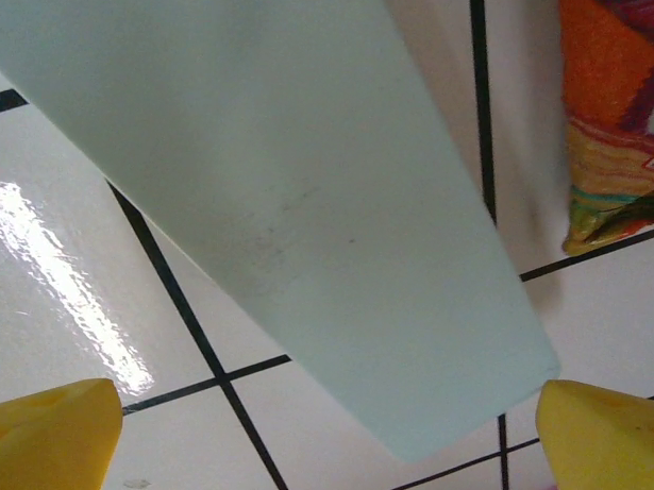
Between the colourful orange packet at (616, 116) and the point at (3, 418), the distance is 14 centimetres.
Between the flat mint-green book at (301, 201) and the point at (244, 480), the distance is 14 centimetres.
Between the point at (5, 439) and the point at (593, 400), the distance is 10 centimetres.
Between the point at (214, 435) and the point at (619, 75), the distance is 17 centimetres.
